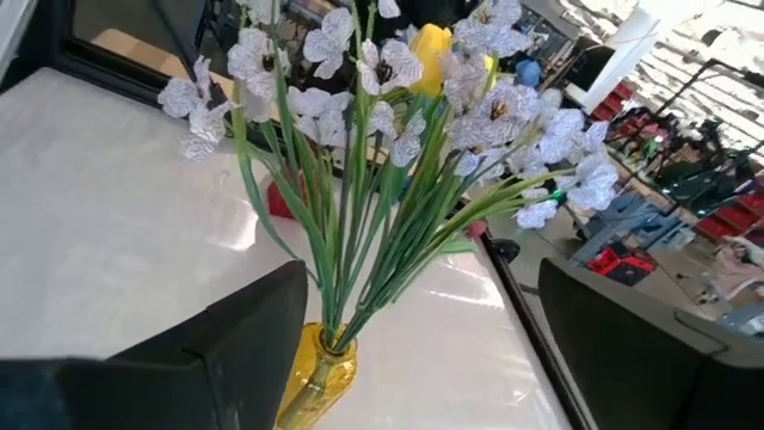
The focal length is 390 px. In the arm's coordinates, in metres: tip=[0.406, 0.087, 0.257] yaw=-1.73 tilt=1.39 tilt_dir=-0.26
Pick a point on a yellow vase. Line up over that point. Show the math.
Yellow vase: at (313, 366)
Spot straight below the gripper: below the picture
Offset right in the picture ≈ 0.028 m
Offset up in the picture ≈ 0.094 m
Picture right, in the arm's axes = (cos(yaw), sin(yaw)) = (cos(-1.73), sin(-1.73)) = (-0.159, -0.987)
Picture up, in the arm's axes = (-sin(yaw), cos(yaw)) = (0.987, -0.159)
Move = offset right × picture right + offset up × picture up = 0.028 × (-0.159, -0.987) + 0.094 × (0.987, -0.159) = (0.088, -0.043) m
Target = tip + move = (0.406, 0.087) + (0.088, -0.043) = (0.494, 0.044) m
Distance to move = √(0.088² + (-0.043)²) = 0.098 m
Lined up before moving (within 0.02 m)? 0.098 ≥ 0.02, so no
